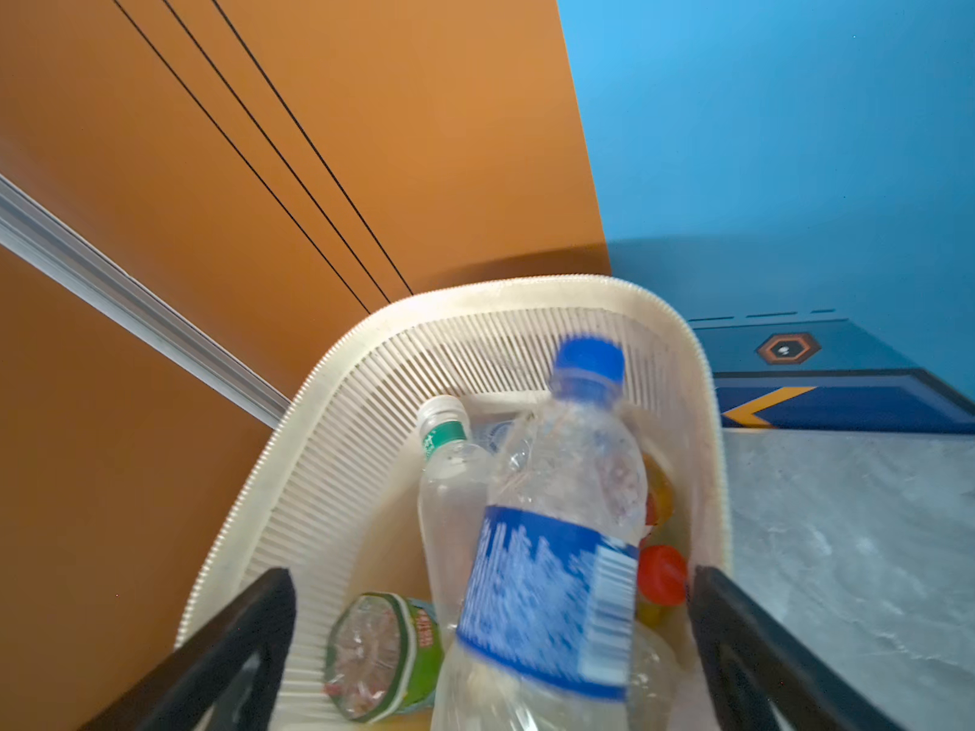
From the wrist camera's view, which side of the red cap located at [661, 573] faces toward the gripper: left or right?
left

If someone slid the red cap located at [661, 573] farther out on the gripper's same side, would it move left or right as seen by the camera?
right

